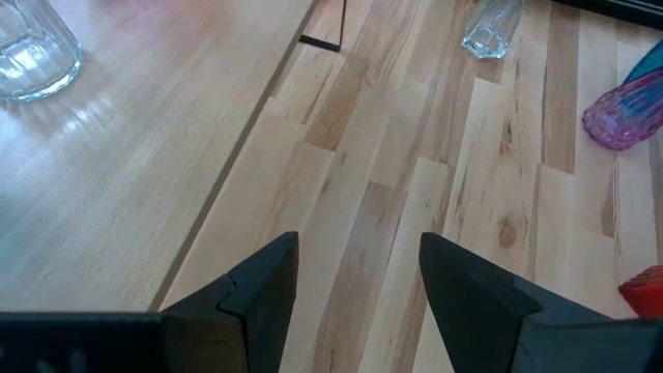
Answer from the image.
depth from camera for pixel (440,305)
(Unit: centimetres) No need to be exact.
Estimated at 9cm.

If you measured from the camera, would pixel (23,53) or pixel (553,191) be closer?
Pixel (23,53).

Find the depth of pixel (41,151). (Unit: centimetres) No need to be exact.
The depth is 19cm.

